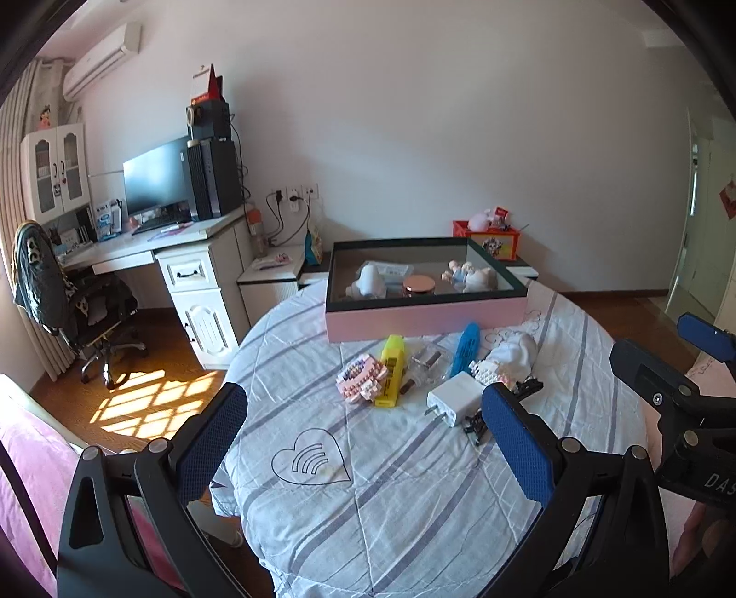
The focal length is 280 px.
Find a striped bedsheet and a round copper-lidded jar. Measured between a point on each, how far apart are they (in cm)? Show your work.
Striped bedsheet: at (351, 501), depth ≈ 18.0 cm
Round copper-lidded jar: at (417, 285), depth ≈ 37.2 cm
Gap across the image ≈ 19.5 cm
Depth gap = 37.2 - 18.0 = 19.2 cm
Total distance = √(gap across the image² + depth gap²) = √(19.5² + 19.2²) = 27.4 cm
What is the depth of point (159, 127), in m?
1.145
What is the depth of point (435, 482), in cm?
18.9
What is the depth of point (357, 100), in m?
1.175
